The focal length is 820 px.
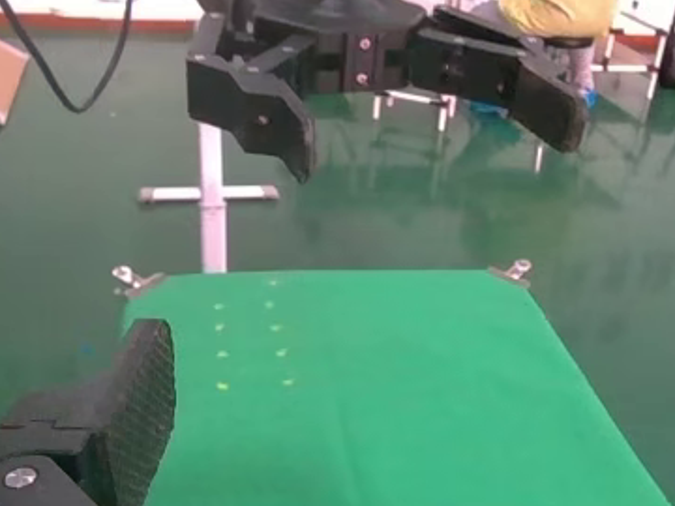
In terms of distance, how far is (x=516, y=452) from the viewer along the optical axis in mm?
937

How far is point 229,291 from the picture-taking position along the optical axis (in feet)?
4.179

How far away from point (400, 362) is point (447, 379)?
0.234ft

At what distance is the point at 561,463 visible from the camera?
36.12 inches

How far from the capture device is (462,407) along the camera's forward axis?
1.015 metres

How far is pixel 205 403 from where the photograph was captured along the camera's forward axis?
1.023m

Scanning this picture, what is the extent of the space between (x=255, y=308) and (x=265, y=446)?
0.314 meters

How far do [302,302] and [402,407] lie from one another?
0.937 ft

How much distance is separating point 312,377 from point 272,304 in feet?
0.634

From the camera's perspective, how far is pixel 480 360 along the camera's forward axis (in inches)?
43.26

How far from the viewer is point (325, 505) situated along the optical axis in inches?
34.15

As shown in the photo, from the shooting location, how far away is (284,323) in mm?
1192

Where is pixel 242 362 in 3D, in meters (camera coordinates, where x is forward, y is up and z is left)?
(1.104, -0.149, 0.126)

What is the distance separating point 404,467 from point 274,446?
0.504ft

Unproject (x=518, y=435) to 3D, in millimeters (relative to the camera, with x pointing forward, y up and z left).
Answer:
(964, -221, -218)

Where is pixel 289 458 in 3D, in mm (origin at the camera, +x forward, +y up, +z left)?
(934, -237, 54)

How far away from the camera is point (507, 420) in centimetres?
98.8
